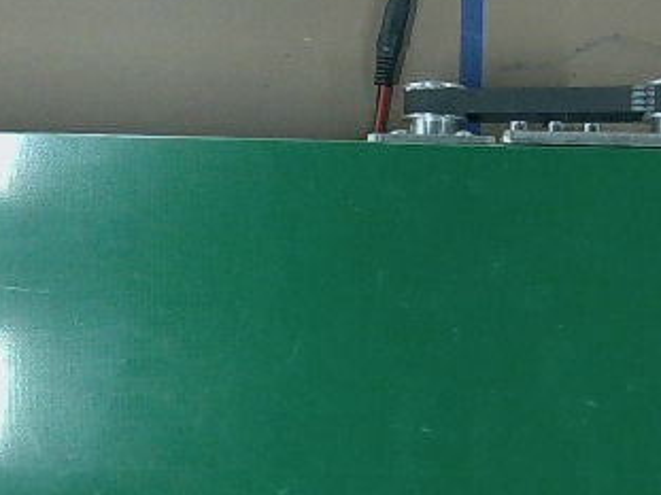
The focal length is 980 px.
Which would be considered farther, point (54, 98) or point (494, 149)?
point (54, 98)

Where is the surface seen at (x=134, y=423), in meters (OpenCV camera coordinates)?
(-0.073, 0.067, 0.385)

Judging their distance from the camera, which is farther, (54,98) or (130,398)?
(54,98)

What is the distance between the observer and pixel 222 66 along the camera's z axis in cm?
45.4

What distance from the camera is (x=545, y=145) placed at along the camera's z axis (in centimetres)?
36.9

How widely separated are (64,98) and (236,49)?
7.9 cm

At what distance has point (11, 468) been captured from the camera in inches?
15.30

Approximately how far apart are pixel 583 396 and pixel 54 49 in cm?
27.8

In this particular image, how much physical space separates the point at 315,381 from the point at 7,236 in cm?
12.9

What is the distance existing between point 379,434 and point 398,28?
0.591ft

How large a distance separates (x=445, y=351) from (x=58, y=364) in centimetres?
14.7

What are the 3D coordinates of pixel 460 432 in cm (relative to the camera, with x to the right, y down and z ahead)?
(4.9, 7.1, 37.1)

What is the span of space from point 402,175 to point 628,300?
0.099m

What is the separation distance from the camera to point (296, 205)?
38.1 cm

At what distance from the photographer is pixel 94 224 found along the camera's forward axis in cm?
39.0

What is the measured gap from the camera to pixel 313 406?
37.8 centimetres

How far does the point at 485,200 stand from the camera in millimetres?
373

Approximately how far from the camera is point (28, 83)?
462mm

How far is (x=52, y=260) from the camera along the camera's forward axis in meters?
0.391

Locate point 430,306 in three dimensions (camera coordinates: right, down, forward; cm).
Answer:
(3.8, 2.3, 37.5)
